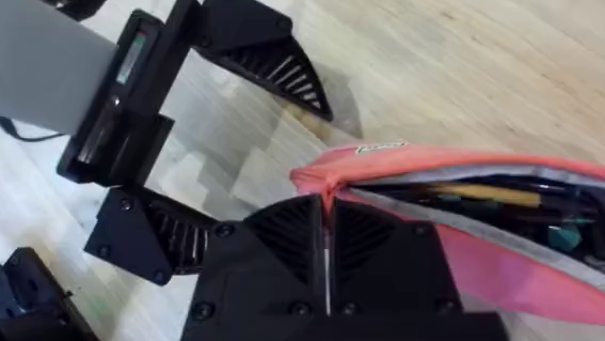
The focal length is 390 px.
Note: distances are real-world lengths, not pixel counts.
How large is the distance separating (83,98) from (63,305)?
10.75 inches

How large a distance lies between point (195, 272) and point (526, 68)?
280 mm

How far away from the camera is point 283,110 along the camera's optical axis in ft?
1.160

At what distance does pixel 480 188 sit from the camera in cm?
24.9

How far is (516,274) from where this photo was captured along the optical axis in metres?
0.220

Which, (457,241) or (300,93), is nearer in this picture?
(457,241)

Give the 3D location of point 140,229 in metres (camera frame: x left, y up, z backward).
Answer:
(0.094, -0.034, -0.231)

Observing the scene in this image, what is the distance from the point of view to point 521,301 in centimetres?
22.3

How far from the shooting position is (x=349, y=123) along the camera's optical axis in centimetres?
33.2

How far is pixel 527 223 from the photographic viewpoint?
252 millimetres

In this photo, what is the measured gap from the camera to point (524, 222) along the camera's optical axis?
0.252 m

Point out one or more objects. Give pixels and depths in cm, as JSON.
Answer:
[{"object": "pens", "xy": [487, 194], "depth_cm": 25.0}]

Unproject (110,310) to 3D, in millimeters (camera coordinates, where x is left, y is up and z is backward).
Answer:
(186, -136, -388)

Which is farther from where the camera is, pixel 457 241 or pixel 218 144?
pixel 218 144

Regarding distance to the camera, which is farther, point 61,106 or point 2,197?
point 2,197

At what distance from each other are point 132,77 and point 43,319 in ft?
0.925

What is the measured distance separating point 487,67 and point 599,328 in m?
0.203

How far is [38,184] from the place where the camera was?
435 mm
